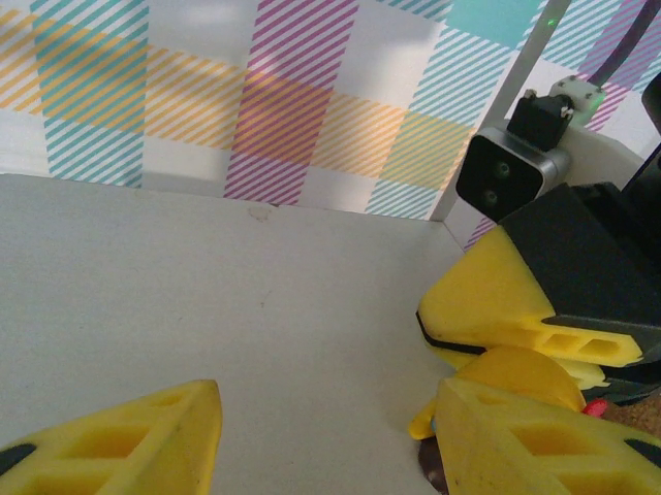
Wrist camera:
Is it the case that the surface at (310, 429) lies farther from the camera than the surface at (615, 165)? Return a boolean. false
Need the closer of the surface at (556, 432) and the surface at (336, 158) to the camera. surface at (556, 432)
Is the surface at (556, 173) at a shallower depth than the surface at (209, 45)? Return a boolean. true
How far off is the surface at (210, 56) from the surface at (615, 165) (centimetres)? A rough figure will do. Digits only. 34
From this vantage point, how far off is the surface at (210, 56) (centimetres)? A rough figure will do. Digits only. 37
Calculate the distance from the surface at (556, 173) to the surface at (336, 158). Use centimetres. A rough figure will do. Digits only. 30
